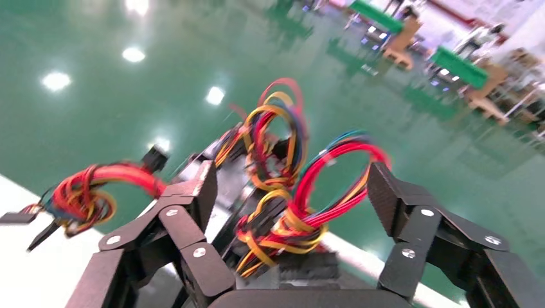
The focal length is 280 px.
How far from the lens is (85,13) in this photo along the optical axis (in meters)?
2.060

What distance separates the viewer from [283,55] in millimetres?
2835

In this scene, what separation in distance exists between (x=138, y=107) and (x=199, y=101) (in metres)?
0.388

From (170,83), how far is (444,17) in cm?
575.0

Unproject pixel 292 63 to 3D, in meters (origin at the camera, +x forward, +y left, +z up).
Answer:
(2.791, -0.183, 0.932)

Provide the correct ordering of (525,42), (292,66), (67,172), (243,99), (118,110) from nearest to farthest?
(67,172)
(118,110)
(243,99)
(292,66)
(525,42)

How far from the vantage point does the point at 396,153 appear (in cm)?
246.1

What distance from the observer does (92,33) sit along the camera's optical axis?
193.6 centimetres

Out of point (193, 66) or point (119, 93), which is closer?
point (119, 93)

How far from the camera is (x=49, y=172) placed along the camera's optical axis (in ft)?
3.878

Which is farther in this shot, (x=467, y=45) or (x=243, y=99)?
(x=467, y=45)

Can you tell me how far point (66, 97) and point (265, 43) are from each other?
190.5 cm

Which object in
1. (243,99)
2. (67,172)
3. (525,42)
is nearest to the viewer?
(67,172)

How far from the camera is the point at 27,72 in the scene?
150.2 centimetres

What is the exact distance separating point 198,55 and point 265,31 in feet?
3.771

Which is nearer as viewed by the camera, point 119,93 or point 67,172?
point 67,172

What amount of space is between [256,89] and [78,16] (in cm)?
137.5

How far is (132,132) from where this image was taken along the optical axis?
4.867 feet

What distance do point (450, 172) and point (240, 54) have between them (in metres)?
2.228

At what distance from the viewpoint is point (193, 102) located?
1.824m

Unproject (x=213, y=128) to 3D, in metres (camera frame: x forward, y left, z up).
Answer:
(1.720, 0.376, 0.175)

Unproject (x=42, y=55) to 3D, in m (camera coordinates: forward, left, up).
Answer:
(1.621, 1.353, 0.595)

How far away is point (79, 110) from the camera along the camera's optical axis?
145.6 centimetres
